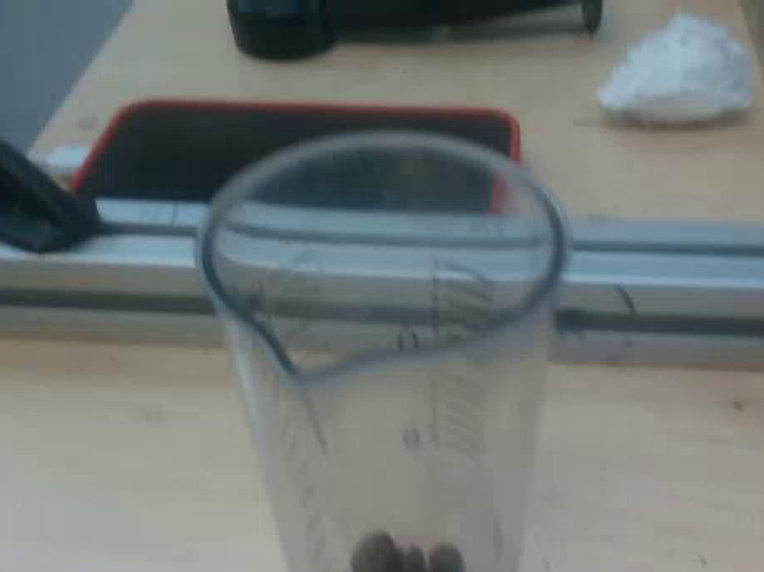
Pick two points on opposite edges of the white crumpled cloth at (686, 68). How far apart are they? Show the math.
Physical size: about 5.1 cm
Opposite edges: (611, 72), (753, 66)
Size in the image = sqrt((753 - 611)^2 + (72 - 66)^2) = 142 px
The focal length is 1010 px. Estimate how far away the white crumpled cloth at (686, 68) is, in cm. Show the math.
Depth = focal length * physical size / size in the image = 1010 * 5.1 / 142 = 36.3 cm
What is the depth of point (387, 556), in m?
0.16
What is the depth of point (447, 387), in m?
0.13
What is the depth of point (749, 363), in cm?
28.7
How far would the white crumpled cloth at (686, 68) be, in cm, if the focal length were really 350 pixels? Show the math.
Depth = focal length * physical size / size in the image = 350 * 5.1 / 142 = 12.6 cm
